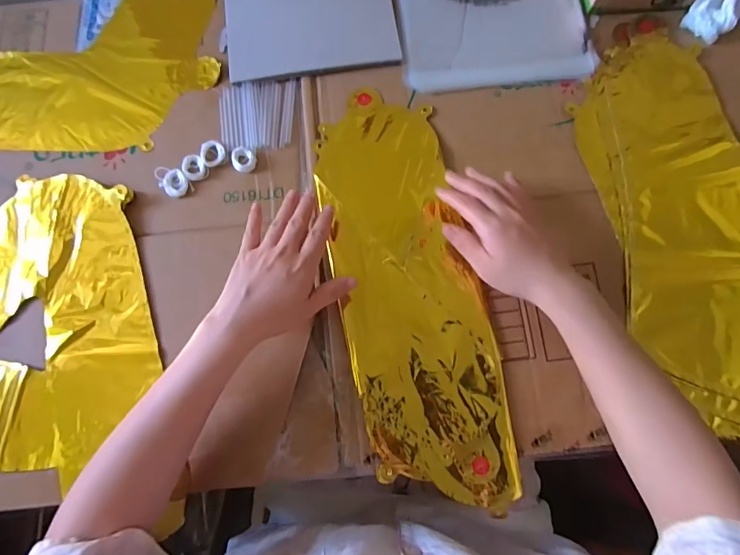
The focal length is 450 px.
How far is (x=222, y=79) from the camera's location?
0.518 meters

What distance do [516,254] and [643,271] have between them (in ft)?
0.524

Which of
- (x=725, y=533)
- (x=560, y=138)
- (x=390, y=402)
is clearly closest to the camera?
(x=725, y=533)

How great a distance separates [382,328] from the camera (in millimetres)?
439

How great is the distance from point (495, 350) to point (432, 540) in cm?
17.5

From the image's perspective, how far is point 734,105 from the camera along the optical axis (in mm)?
504

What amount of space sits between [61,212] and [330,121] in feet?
0.971

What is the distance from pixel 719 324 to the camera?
1.449ft

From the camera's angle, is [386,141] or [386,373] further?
[386,141]

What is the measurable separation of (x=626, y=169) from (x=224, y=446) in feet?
1.610

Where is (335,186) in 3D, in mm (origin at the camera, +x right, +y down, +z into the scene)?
(-36, -97, 478)

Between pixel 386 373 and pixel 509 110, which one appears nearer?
pixel 386 373

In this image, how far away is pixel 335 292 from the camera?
0.411 meters

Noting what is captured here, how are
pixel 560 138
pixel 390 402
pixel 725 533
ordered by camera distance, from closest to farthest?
pixel 725 533
pixel 390 402
pixel 560 138

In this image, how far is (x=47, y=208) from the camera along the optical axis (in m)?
0.470

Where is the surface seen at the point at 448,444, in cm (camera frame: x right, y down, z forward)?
(7.2, 15.3, 41.7)

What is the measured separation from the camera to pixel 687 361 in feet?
1.434

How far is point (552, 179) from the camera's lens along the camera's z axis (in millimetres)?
476

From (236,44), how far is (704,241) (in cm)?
54.9

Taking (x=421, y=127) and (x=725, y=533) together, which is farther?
(x=421, y=127)

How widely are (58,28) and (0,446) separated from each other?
1.607 ft

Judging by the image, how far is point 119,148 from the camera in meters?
0.502

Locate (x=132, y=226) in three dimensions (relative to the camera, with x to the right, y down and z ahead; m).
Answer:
(-0.247, -0.053, 0.470)
